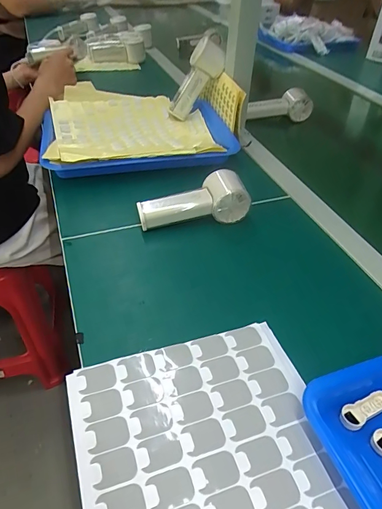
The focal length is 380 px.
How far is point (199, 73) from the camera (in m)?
0.72
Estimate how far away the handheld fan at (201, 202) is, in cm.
52.1
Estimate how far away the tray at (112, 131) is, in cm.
67.5
